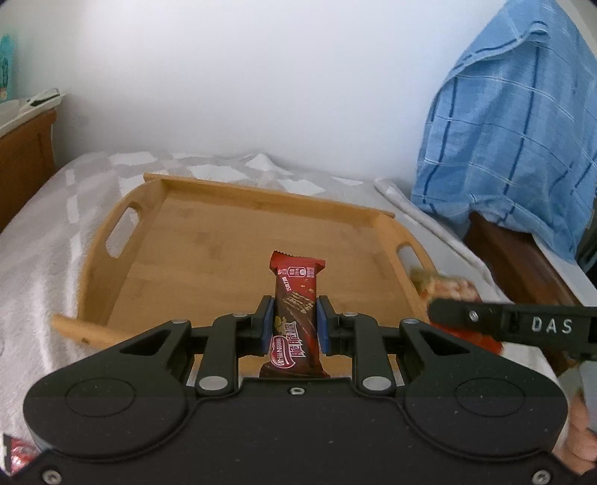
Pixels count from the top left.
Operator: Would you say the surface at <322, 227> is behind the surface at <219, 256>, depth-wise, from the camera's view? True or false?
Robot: true
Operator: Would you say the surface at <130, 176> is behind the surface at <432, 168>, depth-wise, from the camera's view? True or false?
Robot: false
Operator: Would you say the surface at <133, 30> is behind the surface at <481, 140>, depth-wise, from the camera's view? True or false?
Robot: false
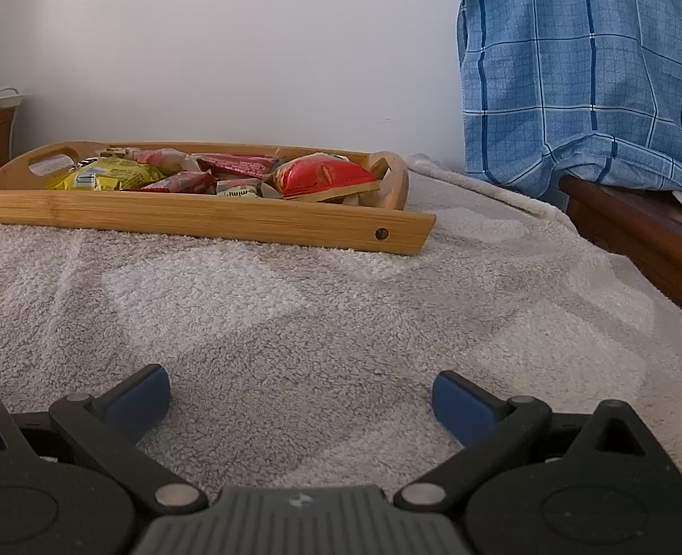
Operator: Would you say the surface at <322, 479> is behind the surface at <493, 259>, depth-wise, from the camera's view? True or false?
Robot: false
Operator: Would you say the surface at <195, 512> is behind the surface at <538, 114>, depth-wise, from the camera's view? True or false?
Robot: false
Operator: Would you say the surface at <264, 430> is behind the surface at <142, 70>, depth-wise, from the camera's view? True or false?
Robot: false
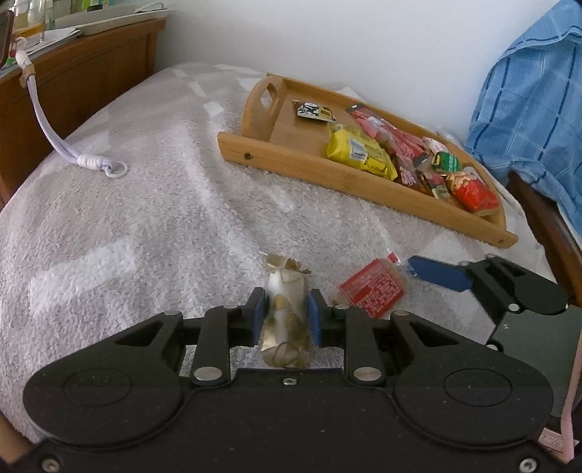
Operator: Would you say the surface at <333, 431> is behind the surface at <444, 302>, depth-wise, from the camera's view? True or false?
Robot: false
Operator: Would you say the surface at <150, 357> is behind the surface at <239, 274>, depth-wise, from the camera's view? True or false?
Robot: false
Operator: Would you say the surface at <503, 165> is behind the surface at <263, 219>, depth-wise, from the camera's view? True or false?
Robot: true
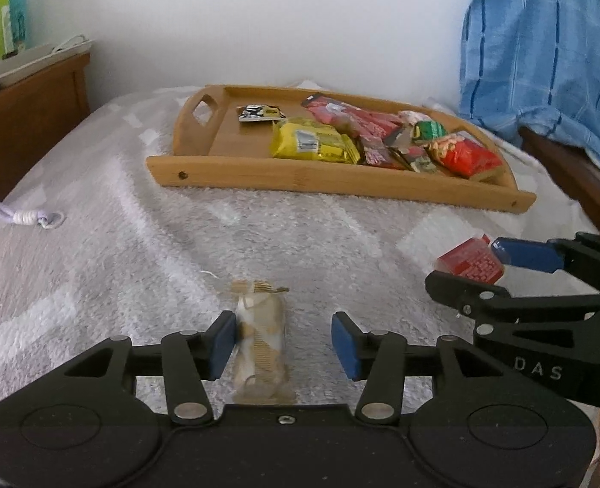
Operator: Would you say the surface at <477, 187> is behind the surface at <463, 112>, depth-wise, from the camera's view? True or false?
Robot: false
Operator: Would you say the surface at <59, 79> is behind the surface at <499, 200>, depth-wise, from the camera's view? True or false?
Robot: true
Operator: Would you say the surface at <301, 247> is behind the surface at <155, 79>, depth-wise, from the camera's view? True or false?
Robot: false
